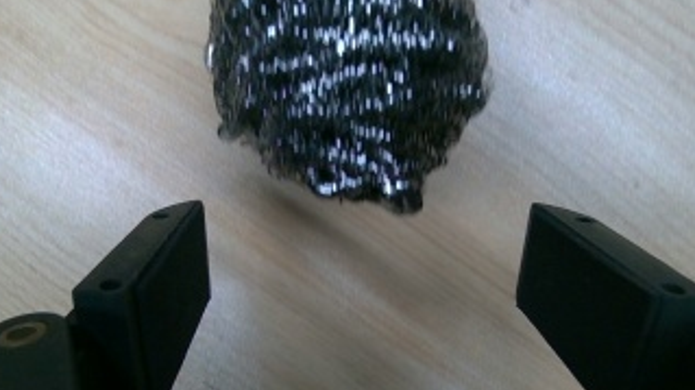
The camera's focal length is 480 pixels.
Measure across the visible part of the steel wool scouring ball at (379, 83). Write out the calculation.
Actual size ≈ 4.9 cm
Endpoints: (214, 83), (486, 83)
Size in pixels = 486 − 214 = 272 px
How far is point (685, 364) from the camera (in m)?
0.066
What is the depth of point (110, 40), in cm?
12.0
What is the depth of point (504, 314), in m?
0.122
